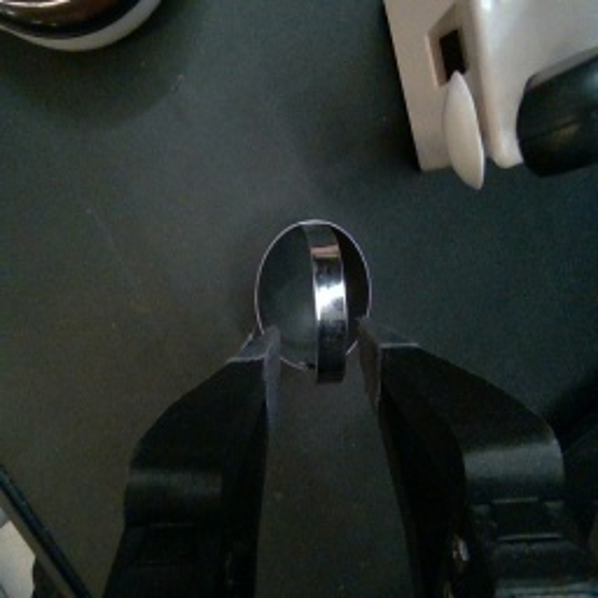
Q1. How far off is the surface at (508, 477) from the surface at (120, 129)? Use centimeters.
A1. 17.5 cm

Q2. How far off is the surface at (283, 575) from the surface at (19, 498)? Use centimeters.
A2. 13.3 cm

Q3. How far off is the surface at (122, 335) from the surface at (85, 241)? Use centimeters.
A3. 3.6 cm

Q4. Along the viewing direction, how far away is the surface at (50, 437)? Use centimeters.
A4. 17.2 cm

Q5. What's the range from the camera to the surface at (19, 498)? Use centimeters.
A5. 16.9 cm

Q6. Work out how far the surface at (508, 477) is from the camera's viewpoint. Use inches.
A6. 2.8 in

